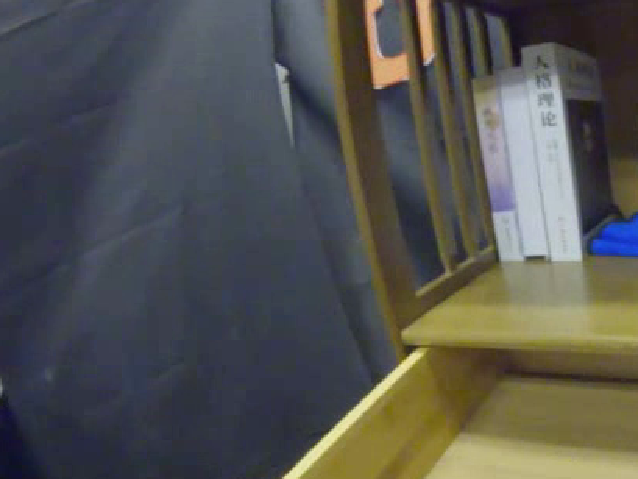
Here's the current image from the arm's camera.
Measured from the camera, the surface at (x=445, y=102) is 0.506 m away.
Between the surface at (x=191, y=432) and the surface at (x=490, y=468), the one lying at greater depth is the surface at (x=191, y=432).
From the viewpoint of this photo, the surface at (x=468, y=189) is 0.532 m away.
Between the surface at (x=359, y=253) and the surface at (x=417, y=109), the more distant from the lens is the surface at (x=359, y=253).
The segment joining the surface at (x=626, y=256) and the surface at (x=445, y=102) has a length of 0.271 m.
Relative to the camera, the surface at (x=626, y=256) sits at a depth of 0.445 m.
